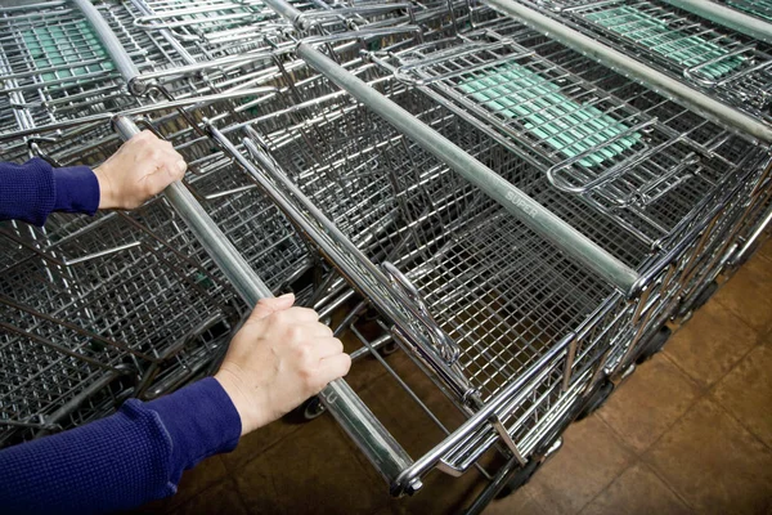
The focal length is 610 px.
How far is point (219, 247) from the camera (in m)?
0.672
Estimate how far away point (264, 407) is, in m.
0.574
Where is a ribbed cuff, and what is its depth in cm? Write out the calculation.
Location: (198, 422)
Edge pixels: (192, 466), (203, 379)
Apparent size = √((203 - 192)² + (466 - 379)²) = 88 px
True size ≈ 7.9 cm
Distance = focal length · true size / apparent size = 610 · 7.9 / 88 = 54.8 cm
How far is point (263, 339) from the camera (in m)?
0.592
